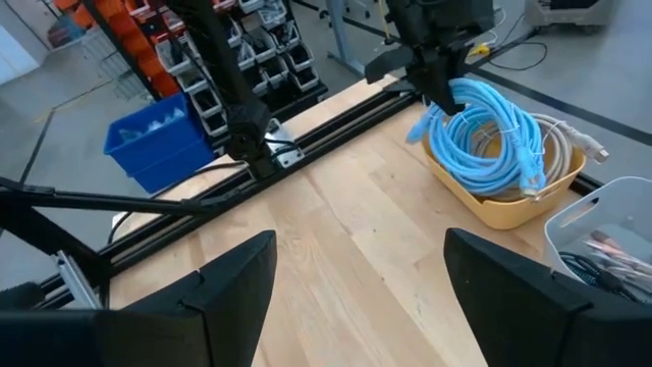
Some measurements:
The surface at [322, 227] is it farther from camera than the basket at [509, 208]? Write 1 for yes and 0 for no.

1

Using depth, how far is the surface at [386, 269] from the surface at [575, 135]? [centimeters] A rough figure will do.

My estimate is 30 centimeters.

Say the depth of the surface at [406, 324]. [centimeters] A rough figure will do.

I'd say 41 centimeters.

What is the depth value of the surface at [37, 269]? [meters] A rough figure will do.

Looks like 2.04 meters.

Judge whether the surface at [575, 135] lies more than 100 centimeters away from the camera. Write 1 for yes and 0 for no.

0

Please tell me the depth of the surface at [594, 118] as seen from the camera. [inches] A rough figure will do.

Around 64 inches.

